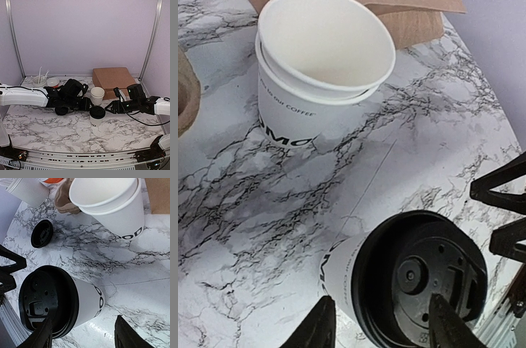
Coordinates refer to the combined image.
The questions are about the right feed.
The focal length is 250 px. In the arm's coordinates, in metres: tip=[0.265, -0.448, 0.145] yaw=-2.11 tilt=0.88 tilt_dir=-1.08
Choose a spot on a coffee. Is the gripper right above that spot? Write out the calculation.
Coffee: at (408, 278)
Where the gripper would land: (361, 299)
Gap right in the picture ~ 0.020 m
Gap up in the picture ~ 0.010 m
Picture right, in the arm's axes = (cos(yaw), sin(yaw)) = (cos(-2.11), sin(-2.11)) = (-0.513, -0.858)
Picture up, in the arm's axes = (-sin(yaw), cos(yaw)) = (0.858, -0.513)
Move = gap right * picture right + gap up * picture up = 0.020 * (-0.513, -0.858) + 0.010 * (0.858, -0.513) = (-0.002, -0.022) m
New position = tip + move = (0.265, -0.448) + (-0.002, -0.022) = (0.263, -0.470) m
Distance to move = sqrt((-0.002)**2 + (-0.022)**2) = 0.022 m
Lined up (within 0.02 m)? 0.022 >= 0.02, so no
